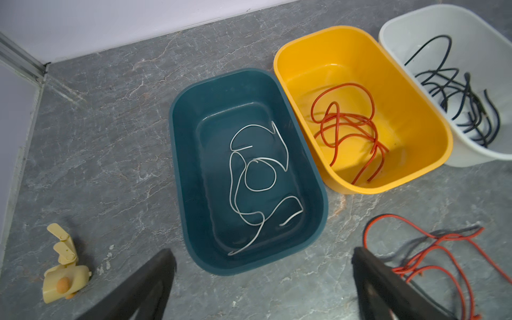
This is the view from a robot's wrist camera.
Prompt: Relative to my fingertips, how far to the side is the dark teal rectangular plastic tub at [191, 166]? Use a full sentence.
Response: The left/right displacement of the dark teal rectangular plastic tub at [191, 166] relative to the tool tip is 96 mm left.

Prompt: Ignoring left-right and up-down, how far ahead of the fingers along the approach axis is the dark teal rectangular plastic tub at [191, 166]? Use a full sentence.
Response: Along where the gripper points, the separation between its tips and the dark teal rectangular plastic tub at [191, 166] is 167 mm.

Prompt: Lateral offset, tool tip to the small cream plastic toy at [63, 276]? Use a full sentence.
Response: For the fingers to line up with the small cream plastic toy at [63, 276], the hand should shift 240 mm left.

